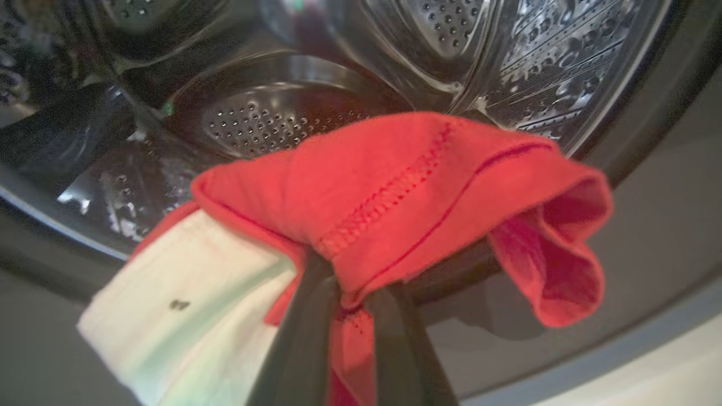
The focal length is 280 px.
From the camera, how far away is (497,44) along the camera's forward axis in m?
0.336

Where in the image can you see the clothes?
[395, 186]

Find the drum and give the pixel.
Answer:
(271, 118)

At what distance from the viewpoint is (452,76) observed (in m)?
0.374

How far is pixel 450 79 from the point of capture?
1.239 feet
